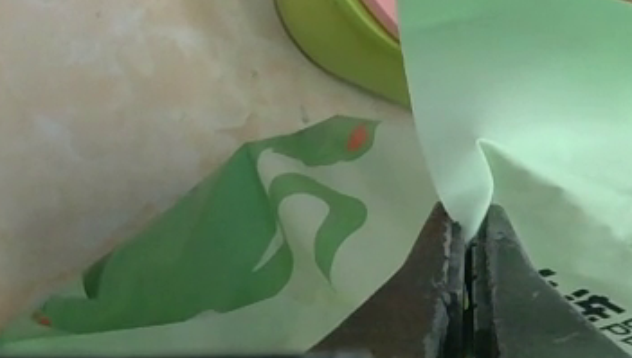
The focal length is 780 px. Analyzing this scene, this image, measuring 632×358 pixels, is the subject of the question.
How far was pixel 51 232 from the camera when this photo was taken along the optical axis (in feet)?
1.164

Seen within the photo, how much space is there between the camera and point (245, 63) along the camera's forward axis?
439 millimetres

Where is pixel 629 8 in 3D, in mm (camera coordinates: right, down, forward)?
(67, -36, 155)

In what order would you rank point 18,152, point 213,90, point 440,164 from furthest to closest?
point 213,90 > point 18,152 > point 440,164

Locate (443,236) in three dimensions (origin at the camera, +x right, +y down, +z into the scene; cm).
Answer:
(2.1, 0.9, 12.3)

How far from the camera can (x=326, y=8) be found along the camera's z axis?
0.403 meters

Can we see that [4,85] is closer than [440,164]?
No

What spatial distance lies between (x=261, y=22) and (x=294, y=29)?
2.0cm

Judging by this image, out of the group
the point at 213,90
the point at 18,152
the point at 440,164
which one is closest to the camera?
the point at 440,164

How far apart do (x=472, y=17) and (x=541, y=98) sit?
2.3 cm

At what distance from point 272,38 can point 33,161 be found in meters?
0.151

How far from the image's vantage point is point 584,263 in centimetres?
15.5

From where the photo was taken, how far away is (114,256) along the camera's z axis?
0.340 metres

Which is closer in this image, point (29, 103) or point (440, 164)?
point (440, 164)

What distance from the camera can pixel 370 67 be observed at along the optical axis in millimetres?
431

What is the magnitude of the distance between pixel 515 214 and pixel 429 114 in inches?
1.03

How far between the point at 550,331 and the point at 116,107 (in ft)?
1.084

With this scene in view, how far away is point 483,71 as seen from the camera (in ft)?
0.494

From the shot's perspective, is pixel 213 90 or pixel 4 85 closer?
pixel 4 85

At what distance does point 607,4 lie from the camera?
15.6cm

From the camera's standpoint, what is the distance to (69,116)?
1.230ft

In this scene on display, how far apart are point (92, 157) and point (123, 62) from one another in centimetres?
5.2

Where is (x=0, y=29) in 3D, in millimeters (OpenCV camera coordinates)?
(-135, -67, 370)
